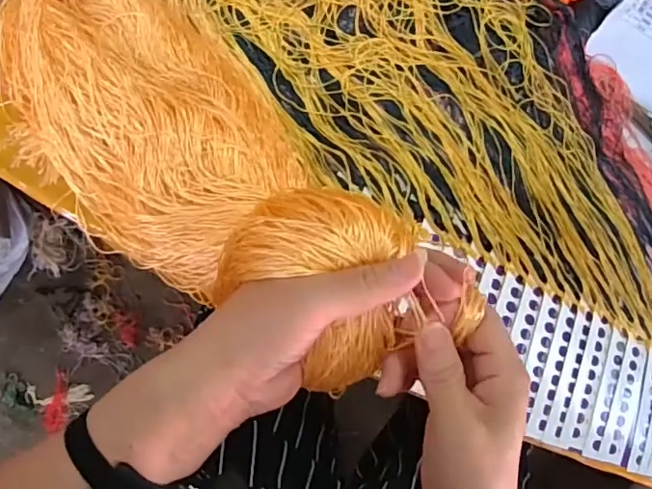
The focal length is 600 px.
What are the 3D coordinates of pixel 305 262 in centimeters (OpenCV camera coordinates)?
(-1.0, 0.8, 27.9)

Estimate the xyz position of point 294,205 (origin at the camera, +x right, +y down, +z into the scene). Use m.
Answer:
(-0.016, -0.019, 0.297)

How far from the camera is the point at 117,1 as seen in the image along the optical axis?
44.7cm

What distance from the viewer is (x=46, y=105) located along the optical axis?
43.1 centimetres

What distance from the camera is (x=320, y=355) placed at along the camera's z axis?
305mm

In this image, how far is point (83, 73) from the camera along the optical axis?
16.85 inches

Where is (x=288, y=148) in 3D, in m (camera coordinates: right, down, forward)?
(-0.031, -0.079, 0.483)

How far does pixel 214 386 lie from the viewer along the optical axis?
0.276 metres

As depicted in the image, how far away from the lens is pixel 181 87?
0.456m

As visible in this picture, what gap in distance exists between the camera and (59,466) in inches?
11.41

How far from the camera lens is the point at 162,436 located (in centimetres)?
28.4

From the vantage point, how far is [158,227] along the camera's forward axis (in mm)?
426
